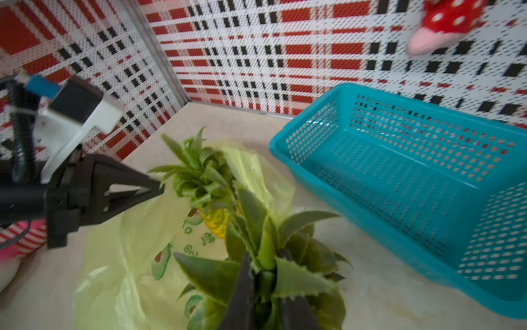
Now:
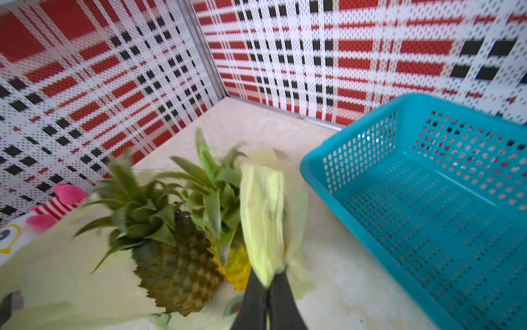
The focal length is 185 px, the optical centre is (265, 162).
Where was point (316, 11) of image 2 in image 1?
[264, 23]
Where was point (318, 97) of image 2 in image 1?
[275, 94]
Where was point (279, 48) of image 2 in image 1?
[236, 53]
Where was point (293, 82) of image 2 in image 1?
[252, 82]
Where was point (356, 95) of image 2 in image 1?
[305, 89]
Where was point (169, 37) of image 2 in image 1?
[123, 47]
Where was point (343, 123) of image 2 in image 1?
[298, 113]
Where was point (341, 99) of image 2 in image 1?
[294, 94]
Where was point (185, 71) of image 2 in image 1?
[143, 80]
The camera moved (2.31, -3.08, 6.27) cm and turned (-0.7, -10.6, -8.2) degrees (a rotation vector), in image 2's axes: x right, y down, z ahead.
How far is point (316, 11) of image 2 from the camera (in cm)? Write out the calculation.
Same point in image 1: (264, 23)
Lens distortion: small, but non-square pixels can throw off triangulation
Depth by eye ≈ 37.8 cm
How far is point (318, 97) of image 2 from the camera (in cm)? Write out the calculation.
Same point in image 1: (275, 94)
Lens distortion: small
Without the rotation = (275, 94) rotated by (0.7, 10.6, 8.2) degrees = (320, 94)
Shift in y = 94 - 97 = -3 px, too small to triangulate
Depth by eye ≈ 52.0 cm
